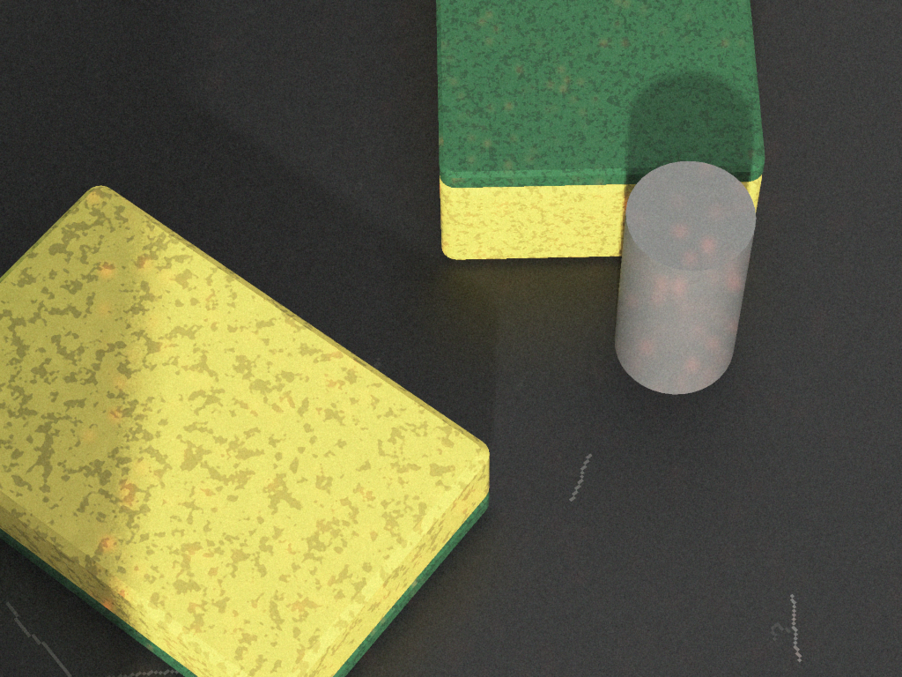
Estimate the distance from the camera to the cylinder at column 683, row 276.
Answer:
Roughly 524 millimeters from the viewpoint.
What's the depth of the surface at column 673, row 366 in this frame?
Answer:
557 millimeters, roughly.
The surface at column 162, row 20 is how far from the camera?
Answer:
621 millimeters.
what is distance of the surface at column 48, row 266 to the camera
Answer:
That's 556 millimeters.
